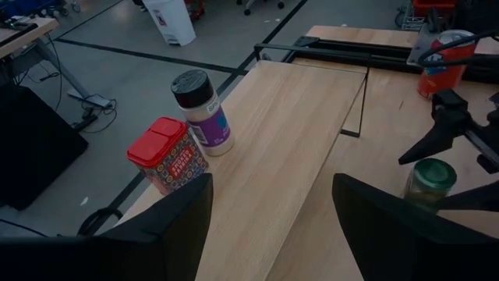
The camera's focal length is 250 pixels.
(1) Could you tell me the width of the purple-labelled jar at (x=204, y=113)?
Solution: 4.6 cm.
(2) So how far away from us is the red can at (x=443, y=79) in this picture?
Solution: 47.6 cm.
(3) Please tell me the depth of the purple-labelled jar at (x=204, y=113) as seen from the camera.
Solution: 29.5 cm.
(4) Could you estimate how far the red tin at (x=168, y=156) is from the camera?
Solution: 27.4 cm.
